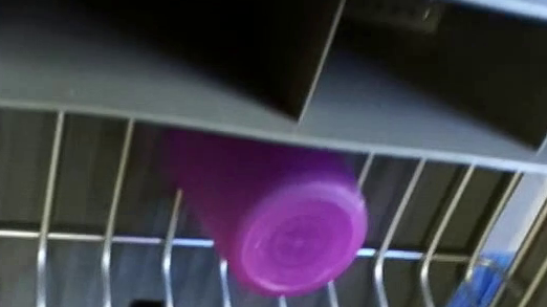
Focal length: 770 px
**Question:** What's the distance to the dishrack @ (136, 87) from the camera position?
A. 0.23 metres
B. 0.11 metres
**Answer:** A

**Question:** which is deeper pixel (50, 238) or the purple cup @ (299, 234)
A. the purple cup @ (299, 234)
B. pixel (50, 238)
**Answer:** B

**Question:** What's the distance from my viewpoint to pixel (351, 29)?
A. 0.22 metres
B. 0.32 metres
**Answer:** B

**Question:** For the log: distance between the dishrack @ (136, 87) and the purple cup @ (299, 234)?
A. 0.13 metres
B. 0.09 metres
C. 0.19 metres
D. 0.29 metres
**Answer:** B

**Question:** Say which is nearer to the lens: pixel (228, 304) or pixel (275, 153).
A. pixel (275, 153)
B. pixel (228, 304)
**Answer:** A

**Question:** For pixel (539, 97) and pixel (494, 268), whose distance to the camera is larger?
A. pixel (539, 97)
B. pixel (494, 268)
**Answer:** B

**Question:** What is the Euclidean distance between pixel (545, 85) and pixel (50, 238)?
A. 0.12 metres
B. 0.23 metres
C. 0.06 metres
**Answer:** B

**Question:** Estimate the camera's range to pixel (545, 85).
A. 0.14 metres
B. 0.28 metres
**Answer:** B

